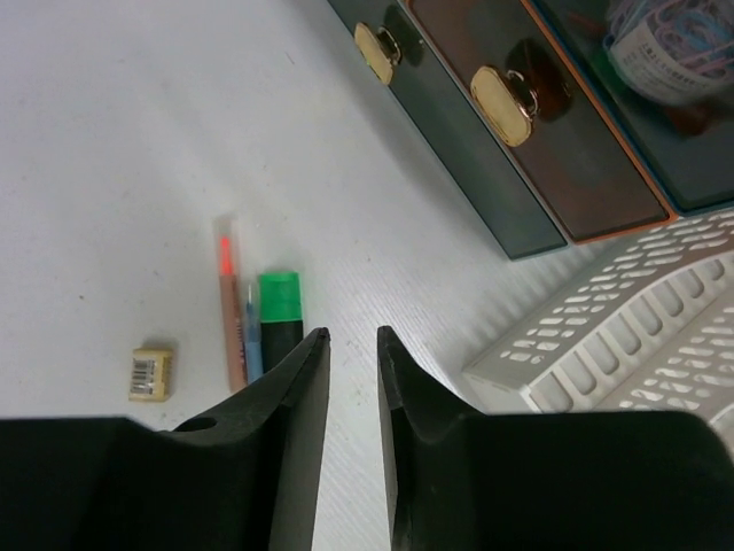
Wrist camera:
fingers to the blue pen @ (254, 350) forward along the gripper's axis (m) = 0.073
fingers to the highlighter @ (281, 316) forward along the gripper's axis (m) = 0.088
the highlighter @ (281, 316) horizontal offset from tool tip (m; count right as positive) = -0.051
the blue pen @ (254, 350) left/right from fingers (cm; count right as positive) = -6.9
